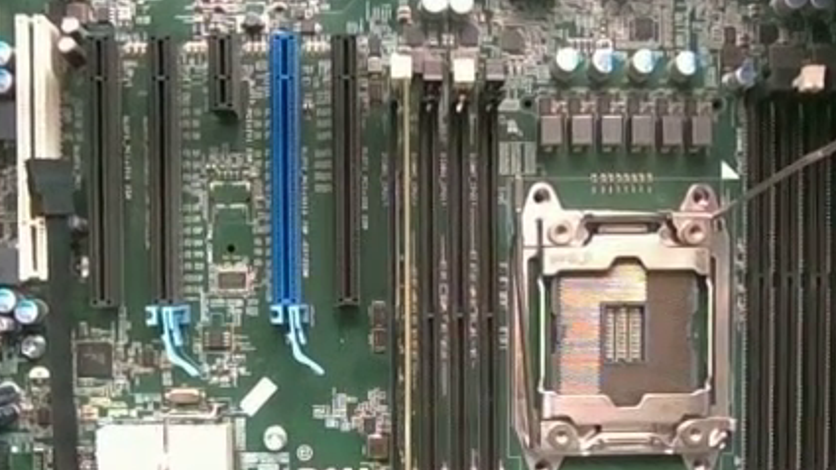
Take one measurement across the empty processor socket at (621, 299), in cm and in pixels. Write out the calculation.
Real size ≈ 8.3 cm
Edges: (620, 212), (623, 454)
Size in pixels = sqrt((623 - 620)^2 + (454 - 212)^2) = 242 px
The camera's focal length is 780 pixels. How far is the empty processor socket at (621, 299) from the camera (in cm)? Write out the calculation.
Depth = focal length * real size / size in pixels = 780 * 8.3 / 242 = 26.8 cm
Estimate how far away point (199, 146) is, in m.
0.267
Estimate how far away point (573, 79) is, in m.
0.269
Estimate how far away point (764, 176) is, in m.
0.268
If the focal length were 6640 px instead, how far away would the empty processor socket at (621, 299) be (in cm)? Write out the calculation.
Depth = focal length * real size / size in pixels = 6640 * 8.3 / 242 = 227.7 cm
